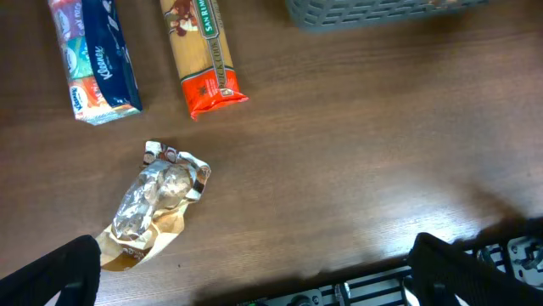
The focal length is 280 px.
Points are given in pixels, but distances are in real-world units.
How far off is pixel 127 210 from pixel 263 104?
24.6 cm

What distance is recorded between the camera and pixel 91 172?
40.6cm

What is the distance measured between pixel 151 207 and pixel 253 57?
0.271 metres

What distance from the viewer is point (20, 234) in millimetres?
392

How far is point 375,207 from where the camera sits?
17.29 inches

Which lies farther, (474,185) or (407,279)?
(474,185)

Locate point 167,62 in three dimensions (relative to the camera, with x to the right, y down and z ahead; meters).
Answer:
(-0.164, -0.142, 0.428)

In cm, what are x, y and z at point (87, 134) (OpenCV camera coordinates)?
(-27.7, -2.9, 41.0)

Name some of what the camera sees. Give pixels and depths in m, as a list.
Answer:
- crumpled wrapper (157, 200): 0.363 m

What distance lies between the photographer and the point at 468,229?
44.9 centimetres

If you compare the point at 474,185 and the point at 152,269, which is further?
the point at 474,185

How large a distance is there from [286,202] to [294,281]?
0.395ft

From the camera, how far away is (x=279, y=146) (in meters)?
0.433

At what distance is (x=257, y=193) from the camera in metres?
0.425

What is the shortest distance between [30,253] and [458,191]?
663mm

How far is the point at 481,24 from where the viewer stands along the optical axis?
0.480 m

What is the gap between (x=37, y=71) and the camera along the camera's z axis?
411 millimetres
